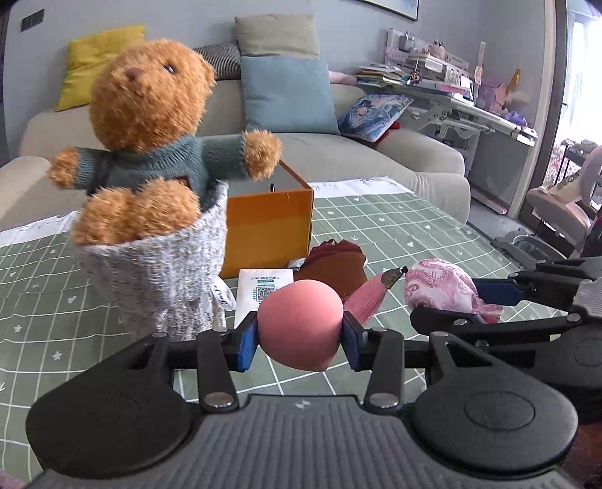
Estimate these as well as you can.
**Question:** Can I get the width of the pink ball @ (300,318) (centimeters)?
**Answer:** Approx. 3.7 cm.

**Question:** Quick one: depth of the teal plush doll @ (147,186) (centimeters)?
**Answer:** Approx. 16.1 cm.

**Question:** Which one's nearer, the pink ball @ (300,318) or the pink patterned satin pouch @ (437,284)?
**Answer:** The pink ball.

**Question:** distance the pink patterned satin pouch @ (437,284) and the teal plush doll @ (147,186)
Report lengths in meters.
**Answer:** Approx. 0.201 m.

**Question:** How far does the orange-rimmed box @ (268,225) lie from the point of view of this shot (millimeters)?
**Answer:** Approx. 342 mm.

